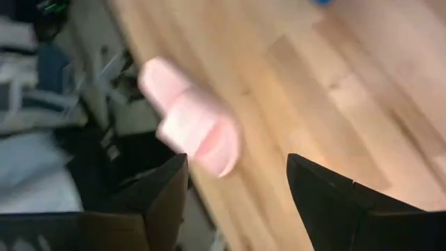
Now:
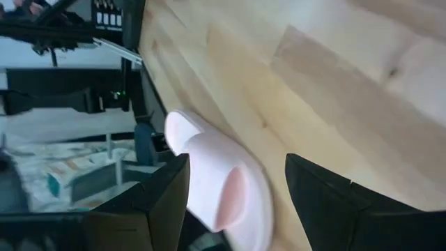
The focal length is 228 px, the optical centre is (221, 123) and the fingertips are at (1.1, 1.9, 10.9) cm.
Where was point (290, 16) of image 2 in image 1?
[286, 25]
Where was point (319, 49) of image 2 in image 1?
[299, 58]
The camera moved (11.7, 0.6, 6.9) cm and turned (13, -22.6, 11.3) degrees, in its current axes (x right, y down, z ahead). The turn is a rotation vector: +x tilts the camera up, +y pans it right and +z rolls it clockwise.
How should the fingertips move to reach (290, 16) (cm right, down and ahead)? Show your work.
Match in image 1: (286, 25)
Lens distortion: small
Corrected for the turn = (286, 25) rotated by (-13, 22.6, -11.3) degrees = (371, 48)
Disparity in x = 371 − 290 = 81 px
Pixels from centre = 371 − 221 = 150 px
Depth = (focal length × move right − pixels from centre × move ahead) ÷ disparity = (228 × 11.7 − 150 × 6.9) ÷ 81 = (2667.6 − 1035) ÷ 81 = 1632.6 ÷ 81 = 20.2 cm
Right of the camera ≈ 6.1 cm
Down from the camera ≈ -9.6 cm
Offset = (right, down, depth) − fingertips = (6.1, -9.6, 20.2) − (1.1, 1.9, 10.9) = (5.0, -11.5, 9.3) cm
Between the fingers? no
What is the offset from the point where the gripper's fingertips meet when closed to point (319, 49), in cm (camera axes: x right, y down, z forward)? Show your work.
Match in image 1: (299, 58)
Lens distortion: small
Corrected for the turn = (299, 58) rotated by (-13, 22.6, -11.3) degrees = (400, 77)
Disparity in x = 400 − 319 = 81 px
Pixels from centre = 400 − 221 = 179 px
Depth = (focal length × move right − pixels from centre × move ahead) ÷ disparity = (228 × 11.7 − 179 × 6.9) ÷ 81 = (2667.6 − 1235.1) ÷ 81 = 1432.5 ÷ 81 = 17.7 cm
Right of the camera ≈ 7.7 cm
Down from the camera ≈ -5.9 cm
Offset = (right, down, depth) − fingertips = (7.7, -5.9, 17.7) − (1.1, 1.9, 10.9) = (6.6, -7.8, 6.8) cm
Between the fingers? no
